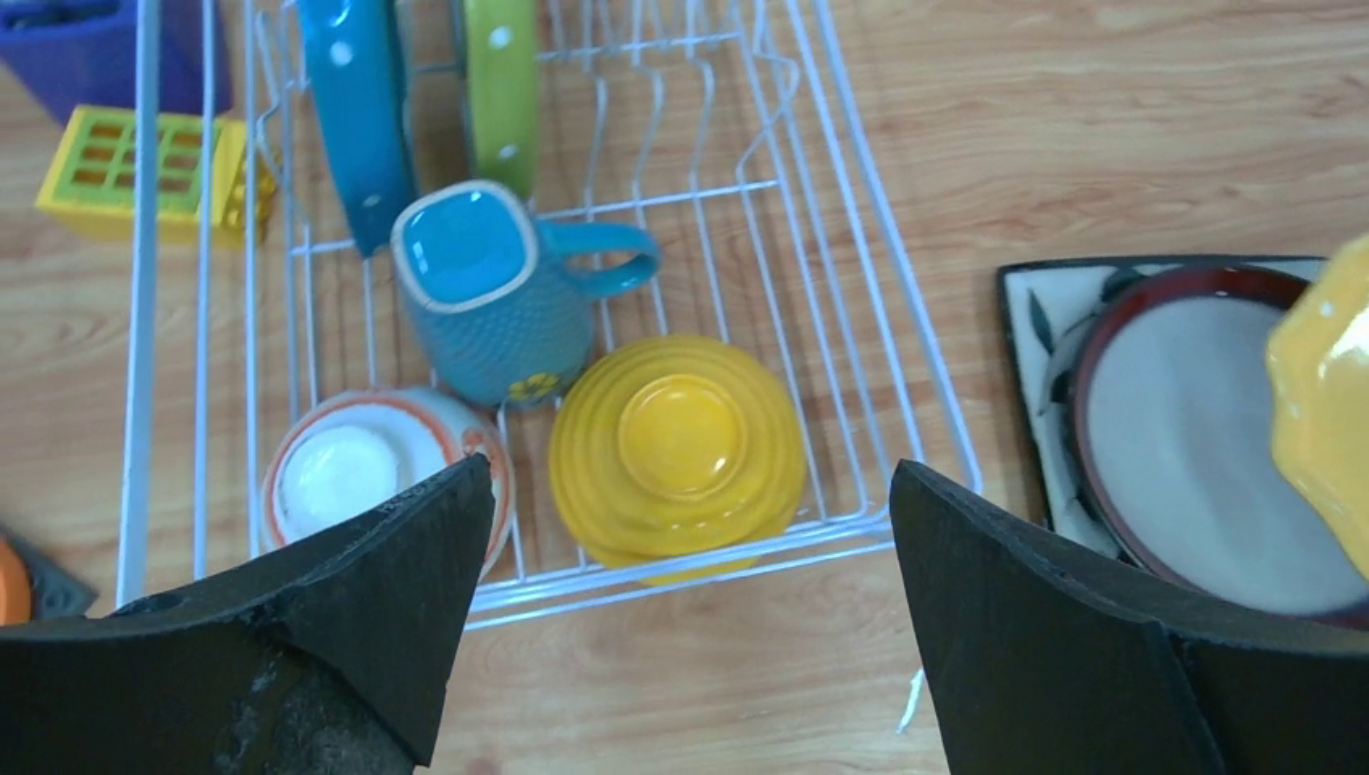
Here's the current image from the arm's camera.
After turning this image a quarter turn clockwise, is the blue-grey mug above or below the small yellow grid block at 87,184?
1) above 2) below
=> 2
Relative to the small yellow grid block at 87,184, is steering to the right a move away from or toward it?
1) away from 2) toward
=> 1
